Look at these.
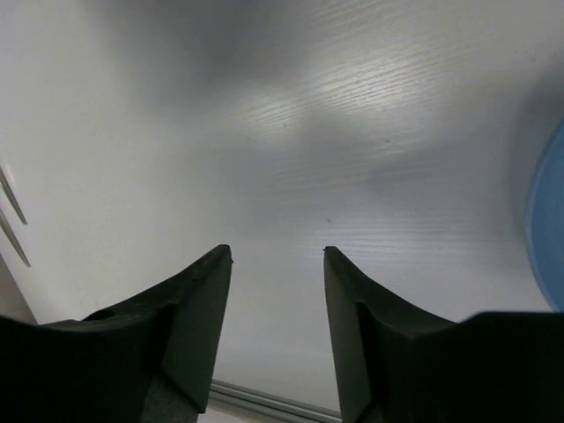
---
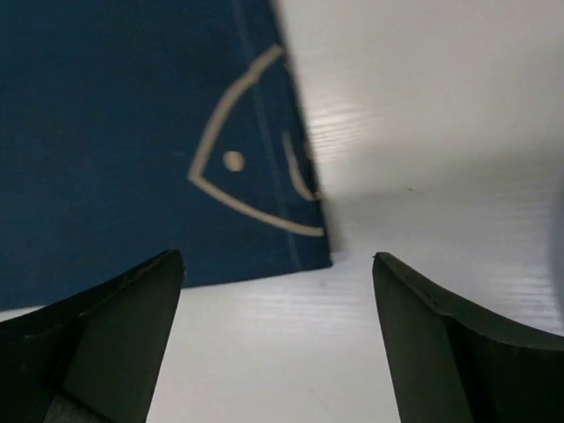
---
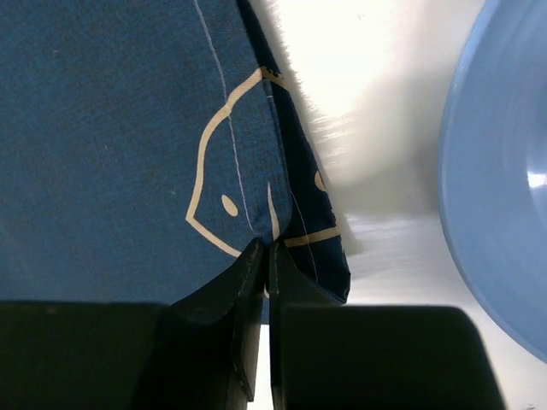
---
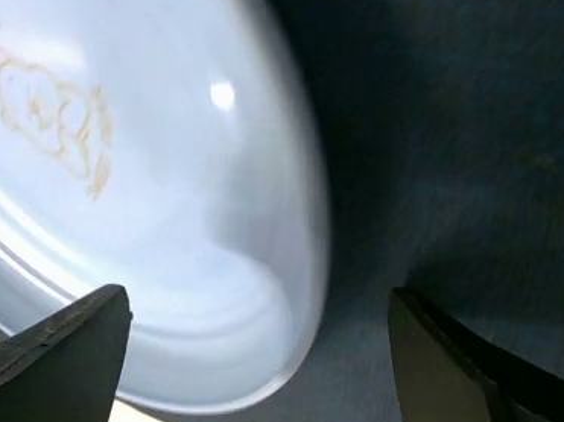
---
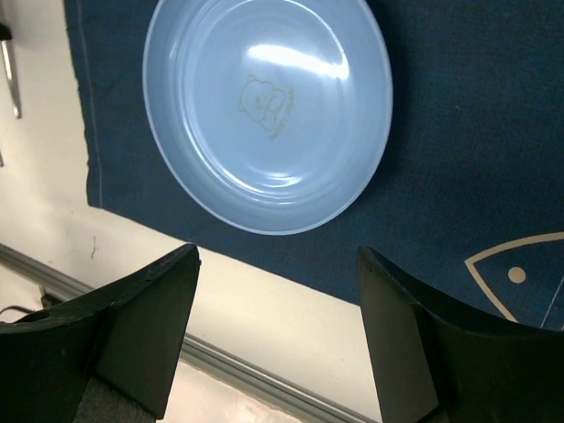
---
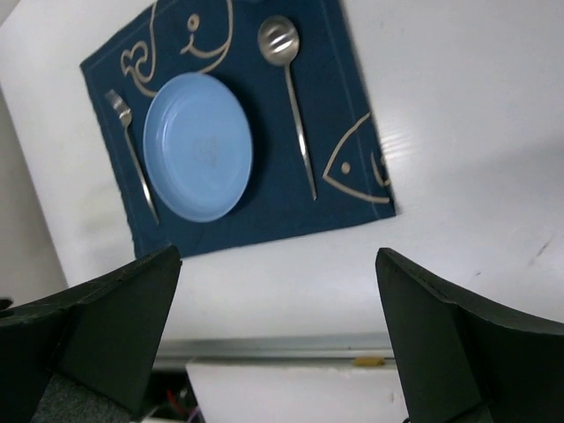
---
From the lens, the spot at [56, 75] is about 0.64 m away.
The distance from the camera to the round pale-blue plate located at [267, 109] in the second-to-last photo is 0.27 m.
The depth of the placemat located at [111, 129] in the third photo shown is 0.17 m.
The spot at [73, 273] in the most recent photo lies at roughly 0.75 m from the camera.
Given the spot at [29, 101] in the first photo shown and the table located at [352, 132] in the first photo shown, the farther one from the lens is the spot at [29, 101] in the first photo shown.
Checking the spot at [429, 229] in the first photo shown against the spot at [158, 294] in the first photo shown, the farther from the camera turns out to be the spot at [429, 229] in the first photo shown.
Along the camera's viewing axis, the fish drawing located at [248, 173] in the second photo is 0.21 m out.
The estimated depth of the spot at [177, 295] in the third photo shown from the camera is 0.20 m.
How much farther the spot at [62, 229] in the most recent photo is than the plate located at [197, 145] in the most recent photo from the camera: 0.24 m.
